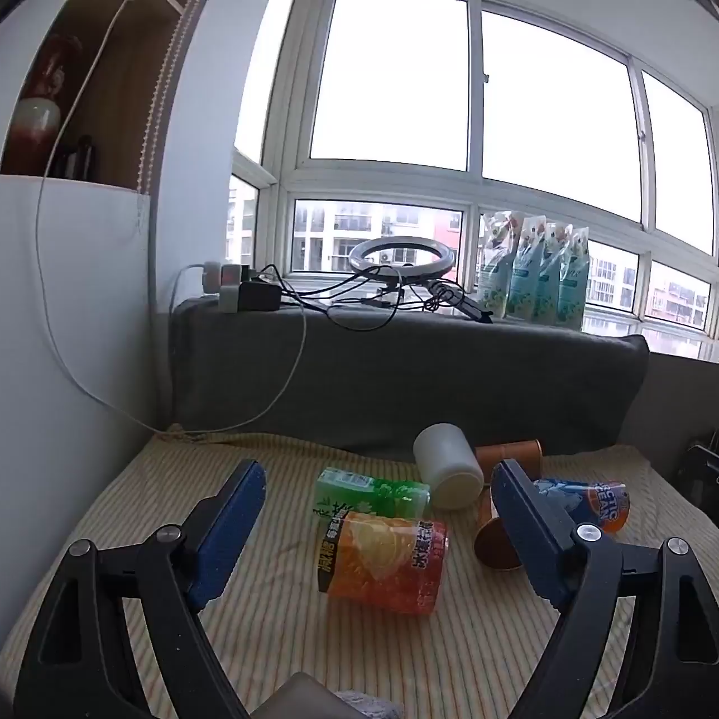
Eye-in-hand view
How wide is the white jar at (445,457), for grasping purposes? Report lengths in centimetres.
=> Approx. 6.6 centimetres.
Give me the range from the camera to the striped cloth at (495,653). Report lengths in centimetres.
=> Approx. 19.3 centimetres.
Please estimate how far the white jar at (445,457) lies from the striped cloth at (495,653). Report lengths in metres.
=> Approx. 0.224 metres.
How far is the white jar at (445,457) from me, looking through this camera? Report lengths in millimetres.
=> Approx. 376 millimetres.
